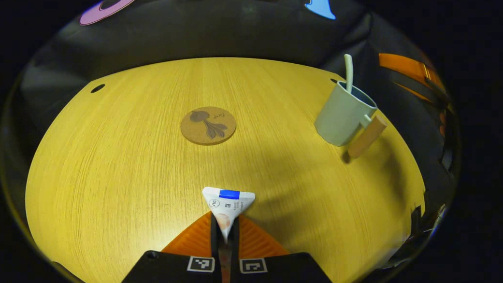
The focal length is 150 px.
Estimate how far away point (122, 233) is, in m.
0.120
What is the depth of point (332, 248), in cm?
12.0
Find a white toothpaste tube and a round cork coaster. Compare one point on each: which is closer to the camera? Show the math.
White toothpaste tube: pixel (229, 202), depth: about 13.1 cm
Round cork coaster: pixel (208, 123), depth: about 22.1 cm
Comparison: 13.1 < 22.1
Answer: white toothpaste tube
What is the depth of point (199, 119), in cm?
22.6
